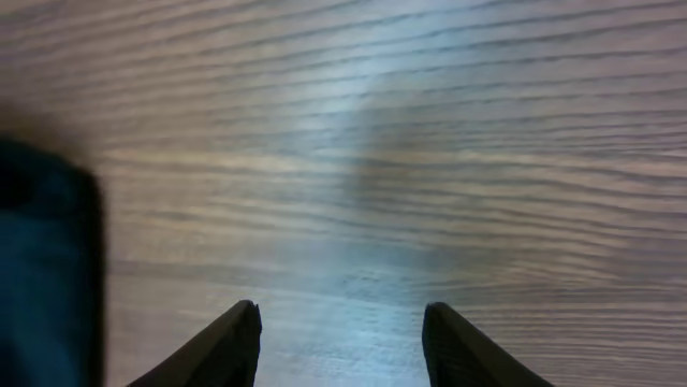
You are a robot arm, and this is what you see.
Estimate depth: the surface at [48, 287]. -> The camera is 21.8 centimeters from the surface at [48, 287].
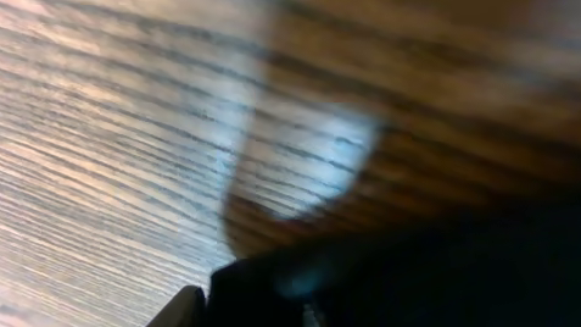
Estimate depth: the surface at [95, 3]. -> The camera is 6.9 centimeters from the surface at [95, 3].
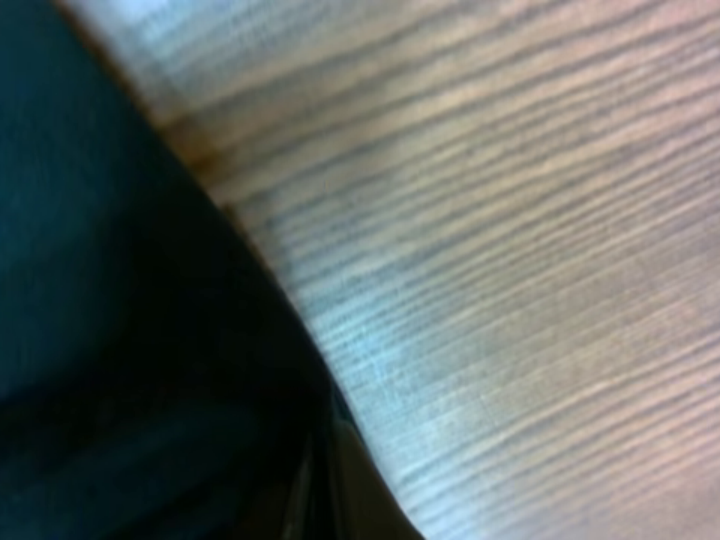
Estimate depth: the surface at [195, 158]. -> The camera is 13.4 centimeters from the surface at [195, 158].
